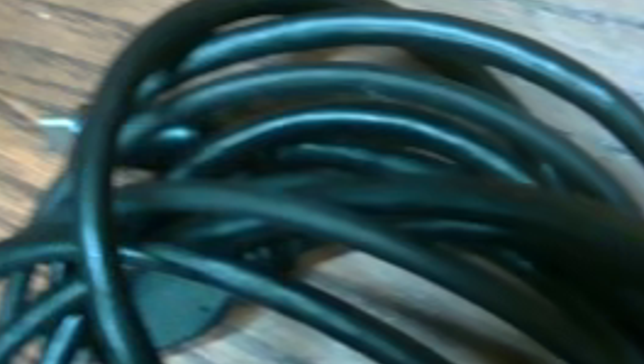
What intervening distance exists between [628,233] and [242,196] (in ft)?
0.135

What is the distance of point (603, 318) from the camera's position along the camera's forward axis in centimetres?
9.4

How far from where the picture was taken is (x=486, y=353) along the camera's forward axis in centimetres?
11.5

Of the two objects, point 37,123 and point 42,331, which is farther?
point 37,123

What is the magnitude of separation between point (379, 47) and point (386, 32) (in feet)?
0.044

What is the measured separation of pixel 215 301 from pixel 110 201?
0.131ft

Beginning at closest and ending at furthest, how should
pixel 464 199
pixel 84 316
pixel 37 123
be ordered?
pixel 464 199
pixel 84 316
pixel 37 123

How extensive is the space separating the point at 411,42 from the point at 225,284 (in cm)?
4.1

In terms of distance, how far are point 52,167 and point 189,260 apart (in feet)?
0.172

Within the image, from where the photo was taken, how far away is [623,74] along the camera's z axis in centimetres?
11.6

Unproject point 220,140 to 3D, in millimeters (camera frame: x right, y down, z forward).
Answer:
(-14, -6, 108)

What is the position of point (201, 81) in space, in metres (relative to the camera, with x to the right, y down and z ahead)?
(-0.017, -0.014, 0.113)

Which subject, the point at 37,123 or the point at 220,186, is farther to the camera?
the point at 37,123

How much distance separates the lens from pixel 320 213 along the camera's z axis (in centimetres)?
8.7

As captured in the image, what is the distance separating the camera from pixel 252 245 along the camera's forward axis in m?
0.104

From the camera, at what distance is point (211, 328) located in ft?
0.409

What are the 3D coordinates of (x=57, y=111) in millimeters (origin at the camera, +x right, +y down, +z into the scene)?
(-47, -12, 137)

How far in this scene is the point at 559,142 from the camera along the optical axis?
0.332 feet

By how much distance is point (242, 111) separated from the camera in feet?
0.364

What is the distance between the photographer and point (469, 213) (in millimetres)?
88

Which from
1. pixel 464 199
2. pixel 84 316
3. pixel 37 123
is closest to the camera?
pixel 464 199
